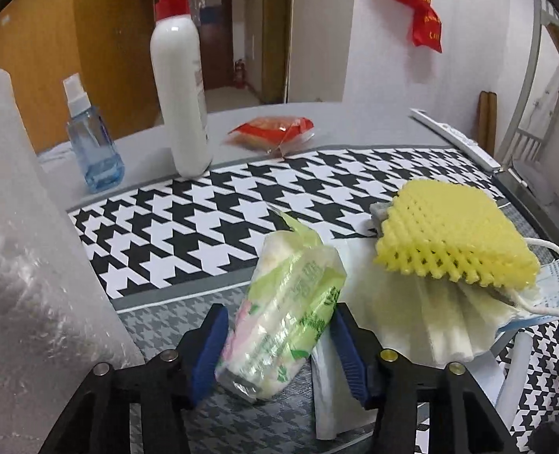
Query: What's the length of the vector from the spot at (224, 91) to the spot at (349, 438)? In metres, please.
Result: About 3.617m.
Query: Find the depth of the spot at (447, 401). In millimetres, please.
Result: Roughly 45mm from the viewpoint.
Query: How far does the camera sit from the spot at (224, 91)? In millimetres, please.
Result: The camera is 2974mm from the spot at (224, 91).
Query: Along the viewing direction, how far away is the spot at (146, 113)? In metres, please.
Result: That's 1.903m.
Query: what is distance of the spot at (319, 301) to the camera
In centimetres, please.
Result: Looks like 10.5cm.
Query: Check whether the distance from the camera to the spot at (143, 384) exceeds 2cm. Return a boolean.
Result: True
